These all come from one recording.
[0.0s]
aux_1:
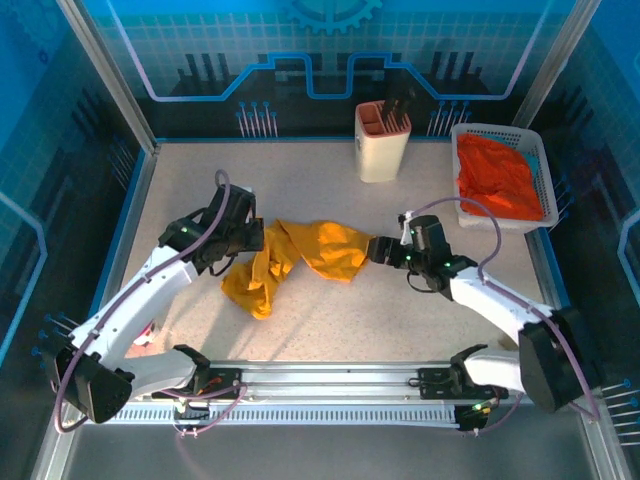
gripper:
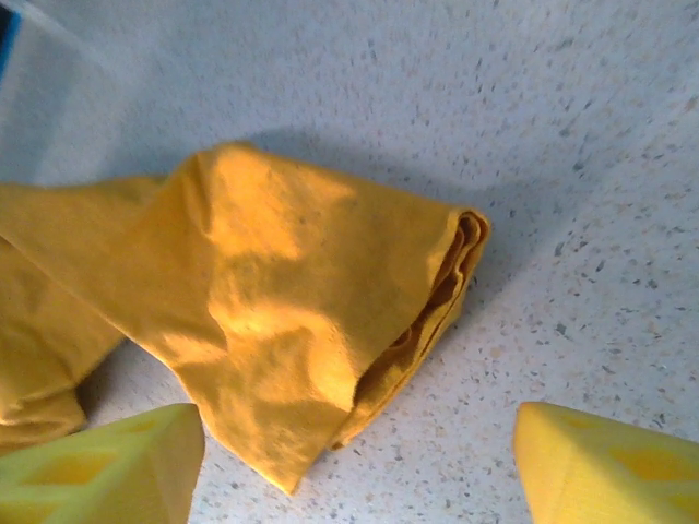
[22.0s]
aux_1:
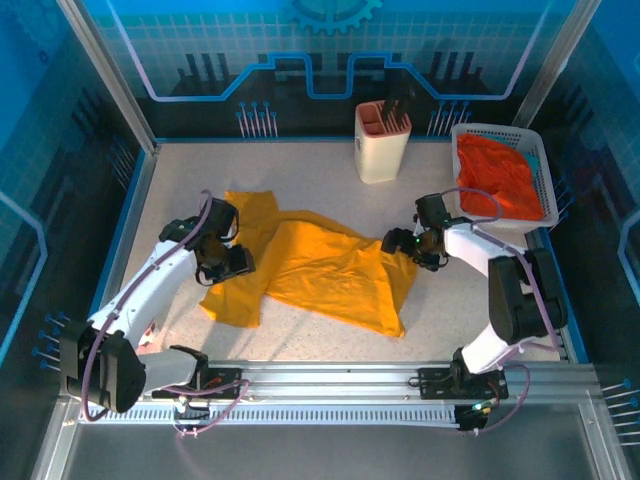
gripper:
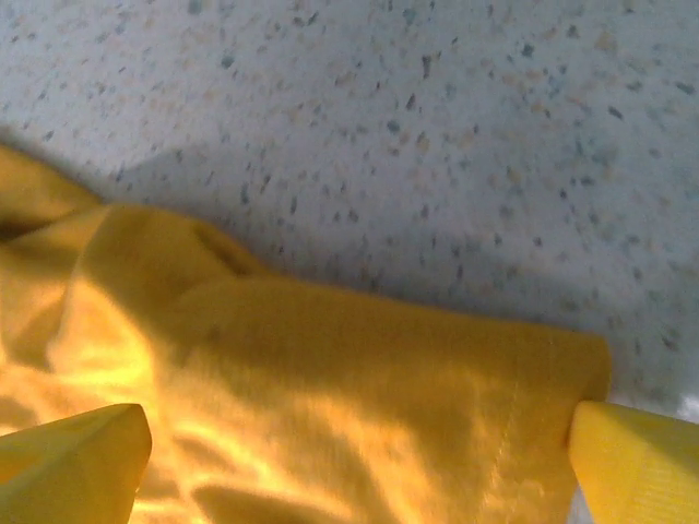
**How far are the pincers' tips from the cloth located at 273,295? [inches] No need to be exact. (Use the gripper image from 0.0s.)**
5 inches

